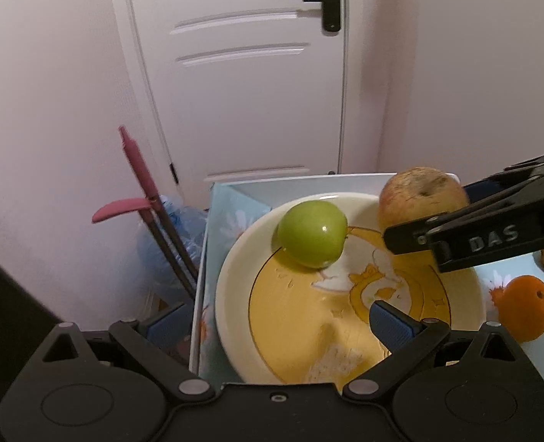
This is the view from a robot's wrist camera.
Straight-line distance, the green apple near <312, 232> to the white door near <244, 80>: 38 in.
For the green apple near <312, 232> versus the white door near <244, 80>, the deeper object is the white door.
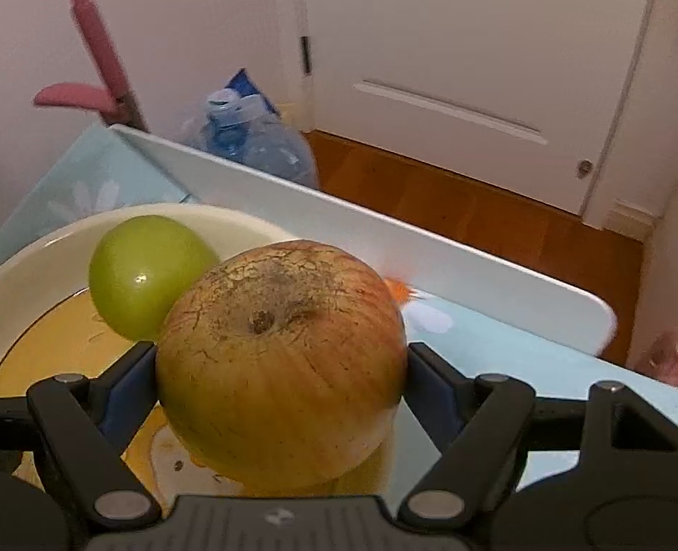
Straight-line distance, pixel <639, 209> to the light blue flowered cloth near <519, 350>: 45 in.
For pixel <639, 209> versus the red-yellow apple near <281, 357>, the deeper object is pixel <639, 209>.
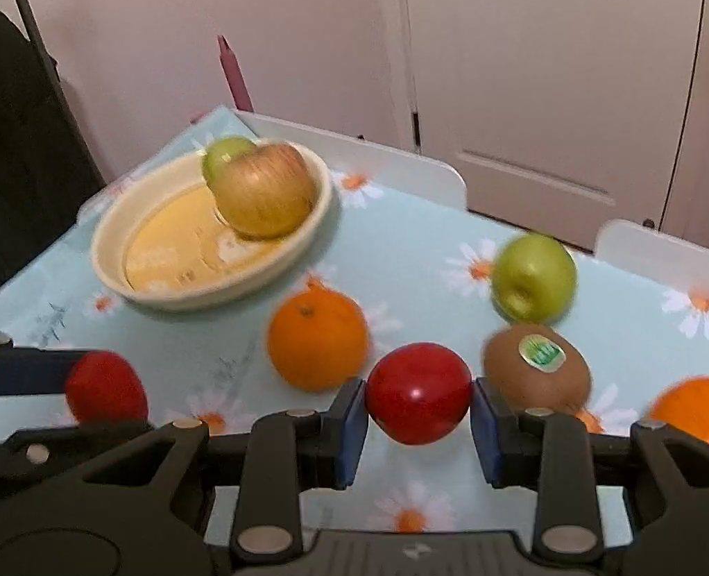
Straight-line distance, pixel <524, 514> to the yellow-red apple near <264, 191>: 10 in.
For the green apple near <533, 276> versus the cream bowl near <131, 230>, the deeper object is the cream bowl.
